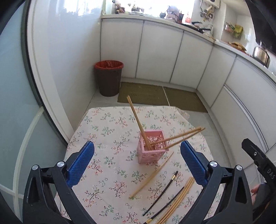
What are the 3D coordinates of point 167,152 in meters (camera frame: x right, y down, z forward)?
(0.114, 0.154, 0.376)

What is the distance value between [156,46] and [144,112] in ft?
2.532

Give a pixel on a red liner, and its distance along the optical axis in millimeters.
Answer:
[109, 65], 949 millimeters

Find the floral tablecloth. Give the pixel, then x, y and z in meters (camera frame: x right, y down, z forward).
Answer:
(107, 134), at (-0.122, 0.086, 0.402)

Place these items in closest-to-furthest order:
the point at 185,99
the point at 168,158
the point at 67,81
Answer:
the point at 168,158 → the point at 67,81 → the point at 185,99

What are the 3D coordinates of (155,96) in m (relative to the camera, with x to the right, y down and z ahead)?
(0.179, -0.174, 1.089)

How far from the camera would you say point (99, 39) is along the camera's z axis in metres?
0.805

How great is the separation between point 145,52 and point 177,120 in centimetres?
77.9

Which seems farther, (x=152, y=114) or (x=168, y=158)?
(x=152, y=114)

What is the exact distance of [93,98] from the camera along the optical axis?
953 mm

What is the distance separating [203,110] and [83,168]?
1250 mm

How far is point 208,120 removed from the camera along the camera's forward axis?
0.938 m

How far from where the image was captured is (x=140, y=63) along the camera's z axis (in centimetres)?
102.0

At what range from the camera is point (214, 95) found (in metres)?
0.872

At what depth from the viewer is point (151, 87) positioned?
3.963 feet

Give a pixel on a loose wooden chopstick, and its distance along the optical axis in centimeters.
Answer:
(149,178), 29.8 centimeters

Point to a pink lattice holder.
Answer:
[151,148]

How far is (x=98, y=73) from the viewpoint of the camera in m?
0.818

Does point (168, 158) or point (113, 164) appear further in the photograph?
point (168, 158)

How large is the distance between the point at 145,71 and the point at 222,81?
0.825 metres

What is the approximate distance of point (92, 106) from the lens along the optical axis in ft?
2.875
